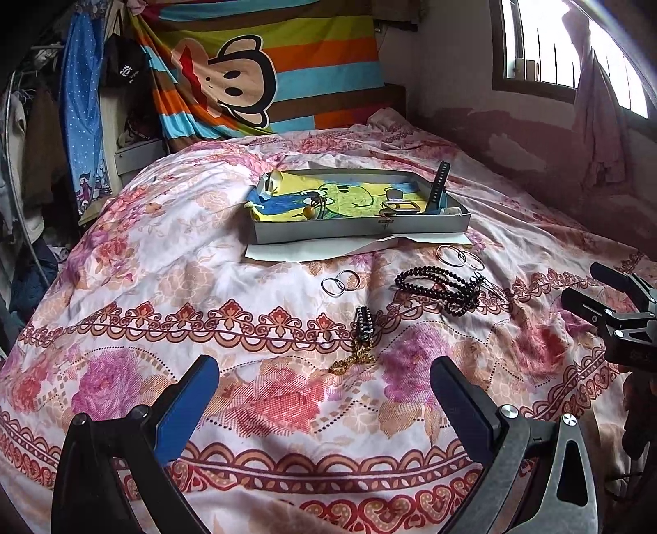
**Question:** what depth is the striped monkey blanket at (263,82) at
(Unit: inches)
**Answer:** 44.9 inches

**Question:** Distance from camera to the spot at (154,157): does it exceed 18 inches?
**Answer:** yes

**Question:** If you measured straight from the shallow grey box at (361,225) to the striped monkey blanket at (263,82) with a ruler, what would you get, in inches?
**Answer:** 58.0 inches

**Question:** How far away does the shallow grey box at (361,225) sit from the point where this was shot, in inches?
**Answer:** 13.4 inches

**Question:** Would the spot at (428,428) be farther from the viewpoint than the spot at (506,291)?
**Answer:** no

